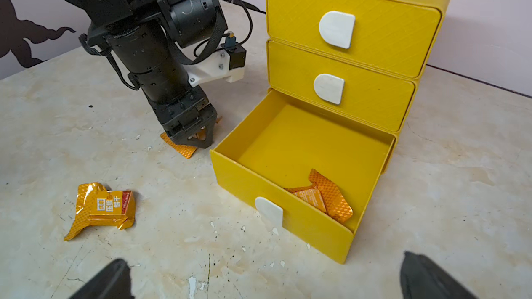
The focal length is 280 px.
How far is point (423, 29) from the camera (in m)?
0.270
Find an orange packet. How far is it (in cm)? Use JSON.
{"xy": [105, 207], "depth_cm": 34.6}
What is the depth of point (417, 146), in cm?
43.6
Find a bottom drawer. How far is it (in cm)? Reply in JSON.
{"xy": [291, 137], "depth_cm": 45.3}
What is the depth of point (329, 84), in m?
0.355
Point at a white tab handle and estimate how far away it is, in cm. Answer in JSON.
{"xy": [335, 27], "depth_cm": 30.8}
